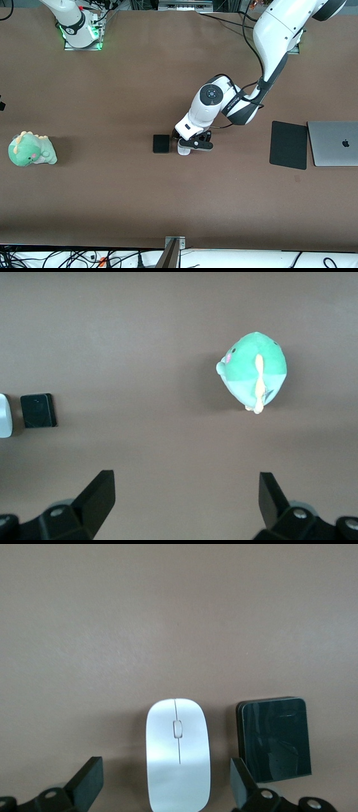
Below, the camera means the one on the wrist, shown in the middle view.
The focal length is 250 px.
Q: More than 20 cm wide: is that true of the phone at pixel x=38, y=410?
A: nope
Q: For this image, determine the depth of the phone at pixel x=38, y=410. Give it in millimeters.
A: approx. 601 mm
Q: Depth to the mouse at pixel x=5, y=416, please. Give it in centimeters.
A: approx. 59.7 cm
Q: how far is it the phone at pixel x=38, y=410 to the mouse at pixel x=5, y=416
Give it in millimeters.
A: approx. 80 mm
